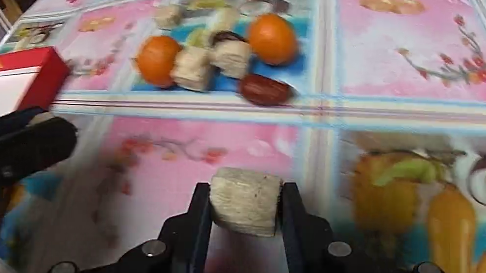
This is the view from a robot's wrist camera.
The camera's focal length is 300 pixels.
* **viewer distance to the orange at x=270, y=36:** 7 in
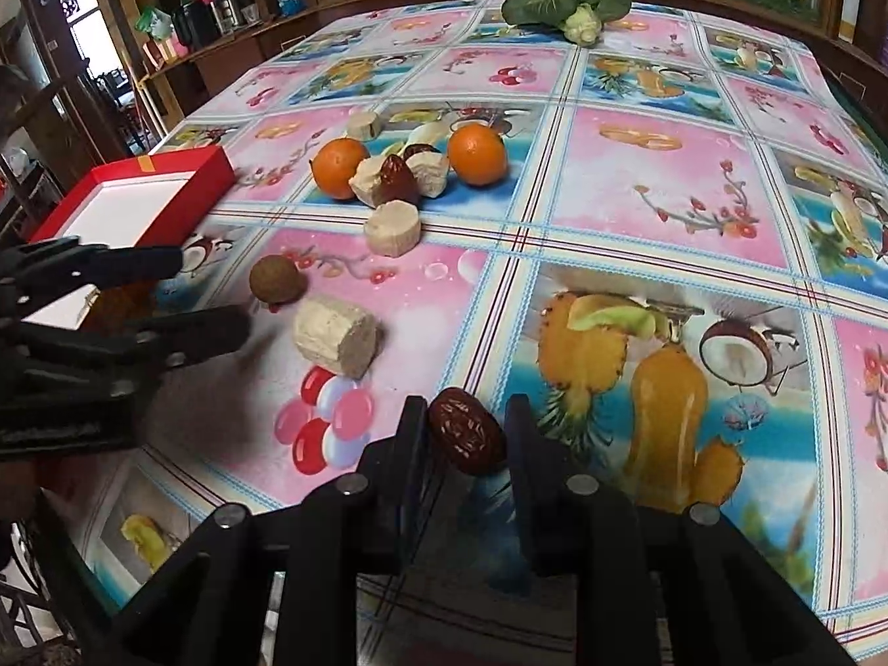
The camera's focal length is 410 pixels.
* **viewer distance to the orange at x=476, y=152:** 7 in
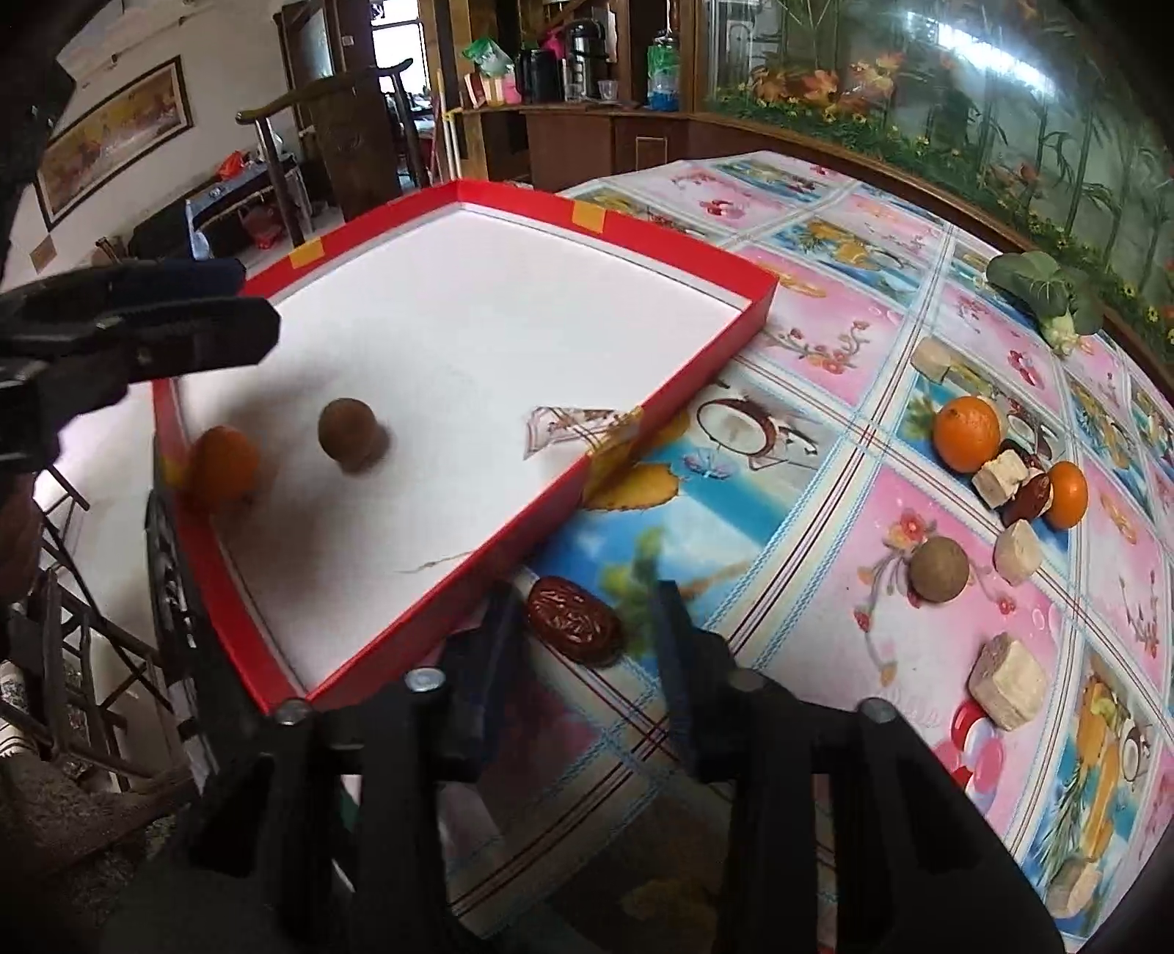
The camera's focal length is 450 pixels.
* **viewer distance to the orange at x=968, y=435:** 5 in
